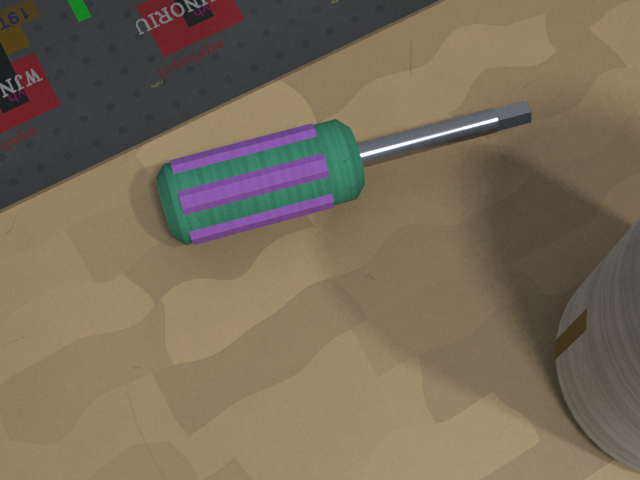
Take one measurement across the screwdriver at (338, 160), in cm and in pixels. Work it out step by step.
Physical size ≈ 10.4 cm
Opposite edges: (163, 207), (529, 109)
Apparent size = √((529 - 163)² + (207 - 109)²) = 379 px
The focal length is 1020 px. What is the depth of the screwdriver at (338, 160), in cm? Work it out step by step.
Distance = focal length × physical size / apparent size = 1020 × 10.4 / 379 = 28.0 cm
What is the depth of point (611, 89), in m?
0.302
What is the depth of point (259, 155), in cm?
26.9
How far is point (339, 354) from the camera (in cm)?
27.6
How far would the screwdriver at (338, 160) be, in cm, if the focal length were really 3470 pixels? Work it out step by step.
Distance = focal length × physical size / apparent size = 3470 × 10.4 / 379 = 95.2 cm
